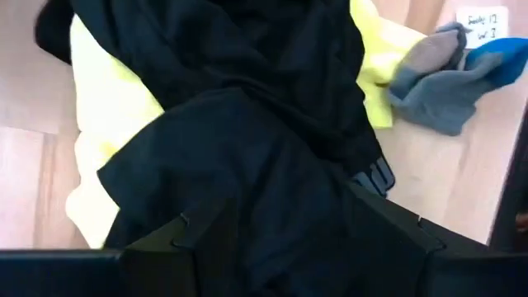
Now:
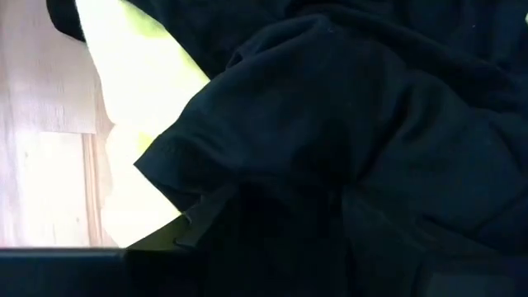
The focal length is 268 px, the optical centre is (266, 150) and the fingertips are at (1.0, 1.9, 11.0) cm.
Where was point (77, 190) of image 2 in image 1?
[31, 181]
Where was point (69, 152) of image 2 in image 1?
[30, 148]
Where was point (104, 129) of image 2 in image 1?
[66, 132]
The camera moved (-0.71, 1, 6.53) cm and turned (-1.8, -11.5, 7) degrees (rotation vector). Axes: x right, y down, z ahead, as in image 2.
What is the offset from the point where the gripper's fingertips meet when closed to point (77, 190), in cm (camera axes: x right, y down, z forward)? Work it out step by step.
Match in image 1: (31, 181)
Lens distortion: small
Without the rotation = (31, 181) rotated by (1.8, 11.5, -7) degrees = (117, 190)
Disparity in x = 117 - 77 = 40 px
Pixels from centre = 117 - 266 = -149 px
Depth = (focal length * move right - pixels from centre * move ahead) / disparity = (268 * (-0.71) - (-149) * 6.53) / 40 = (-190.28 - (-972.97)) / 40 = 782.69 / 40 = 19.6 cm
Right of the camera ≈ -14.0 cm
Down from the camera ≈ 3.0 cm
Offset = (right, down, depth) - fingertips = (-14.0, 3.0, 19.6) - (1.0, 1.9, 11.0) = (-15.0, 1.1, 8.6) cm
Is that point where the fingertips would close? no
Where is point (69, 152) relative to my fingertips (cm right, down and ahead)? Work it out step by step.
Match in image 1: (30, 148)
Lens distortion: small
Without the rotation = (30, 148) rotated by (1.8, 11.5, -7) degrees = (113, 162)
Disparity in x = 113 - 69 = 44 px
Pixels from centre = 113 - 266 = -153 px
Depth = (focal length * move right - pixels from centre * move ahead) / disparity = (268 * (-0.71) - (-153) * 6.53) / 44 = (-190.28 - (-999.09)) / 44 = 808.81 / 44 = 18.4 cm
Right of the camera ≈ -13.7 cm
Down from the camera ≈ 0.1 cm
Offset = (right, down, depth) - fingertips = (-13.7, 0.1, 18.4) - (1.0, 1.9, 11.0) = (-14.7, -1.8, 7.4) cm
Is that point where the fingertips would close? no
